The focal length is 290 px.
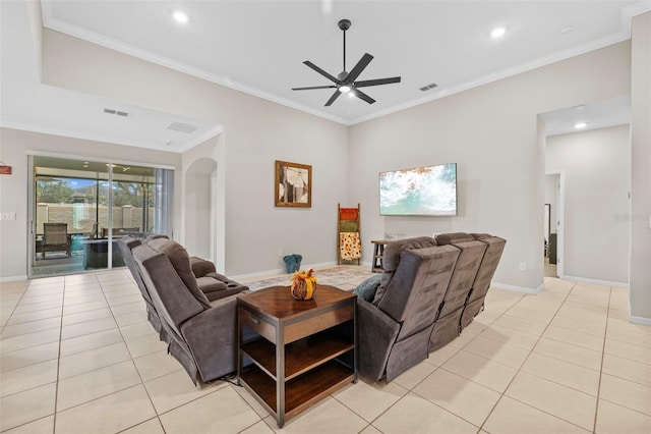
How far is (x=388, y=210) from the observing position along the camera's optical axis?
6109mm

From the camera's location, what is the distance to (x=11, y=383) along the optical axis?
2068 millimetres

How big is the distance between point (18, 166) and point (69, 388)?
5.34 m

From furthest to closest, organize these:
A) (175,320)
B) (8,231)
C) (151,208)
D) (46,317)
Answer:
(151,208), (8,231), (46,317), (175,320)

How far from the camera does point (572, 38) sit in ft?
12.4

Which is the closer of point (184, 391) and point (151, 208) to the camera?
point (184, 391)

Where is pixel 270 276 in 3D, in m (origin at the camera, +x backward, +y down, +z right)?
(-5.45, 1.12, -1.05)

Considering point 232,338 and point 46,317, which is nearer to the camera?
point 232,338

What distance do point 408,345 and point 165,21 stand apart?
434 cm

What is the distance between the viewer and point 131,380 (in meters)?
2.11

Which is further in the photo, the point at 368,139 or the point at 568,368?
the point at 368,139

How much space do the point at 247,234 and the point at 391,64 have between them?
146 inches

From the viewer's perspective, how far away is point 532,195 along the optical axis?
440 cm

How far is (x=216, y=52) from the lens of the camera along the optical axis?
13.5ft

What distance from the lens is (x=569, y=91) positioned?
4094 millimetres

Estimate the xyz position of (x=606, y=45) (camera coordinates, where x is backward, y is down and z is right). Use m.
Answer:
(-3.79, -2.25, 3.69)

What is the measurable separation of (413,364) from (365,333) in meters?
0.59

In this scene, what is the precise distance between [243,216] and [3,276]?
428 centimetres

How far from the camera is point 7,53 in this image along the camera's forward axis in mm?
2795

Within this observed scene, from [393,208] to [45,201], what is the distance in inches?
268

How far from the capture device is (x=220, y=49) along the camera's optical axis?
4031 millimetres

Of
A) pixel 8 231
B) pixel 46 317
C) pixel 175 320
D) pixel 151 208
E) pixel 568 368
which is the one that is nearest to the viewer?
pixel 175 320

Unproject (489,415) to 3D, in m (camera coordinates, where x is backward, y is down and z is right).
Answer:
(-1.75, 1.20, 1.00)
